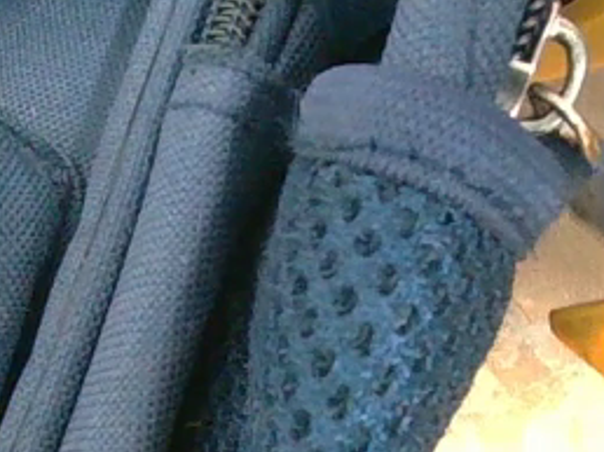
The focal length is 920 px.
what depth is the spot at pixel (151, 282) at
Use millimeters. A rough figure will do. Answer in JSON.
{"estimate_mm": 99}

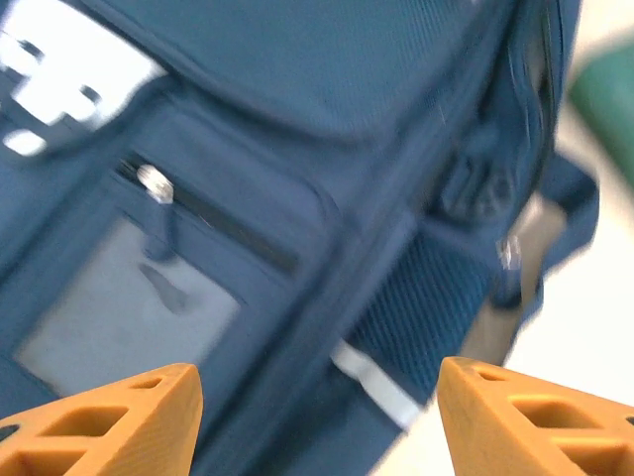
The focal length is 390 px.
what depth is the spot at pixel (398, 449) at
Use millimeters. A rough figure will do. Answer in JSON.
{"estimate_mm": 189}

